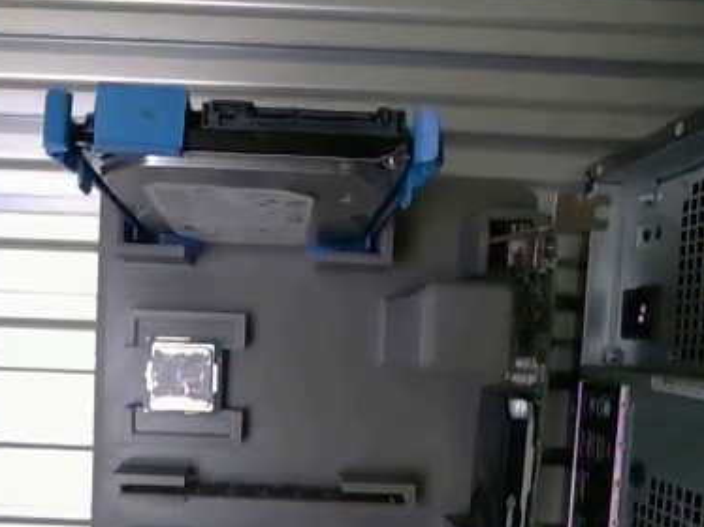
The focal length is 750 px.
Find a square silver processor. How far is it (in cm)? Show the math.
Location: (181, 366)
Edge pixels: (145, 375), (219, 375)
Apparent span = 219 - 145 = 74 px
True span: about 3.5 cm
Distance = focal length * true span / apparent span = 750 * 3.5 / 74 = 35.5 cm
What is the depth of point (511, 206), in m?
0.371
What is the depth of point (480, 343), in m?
0.233
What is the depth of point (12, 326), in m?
0.373
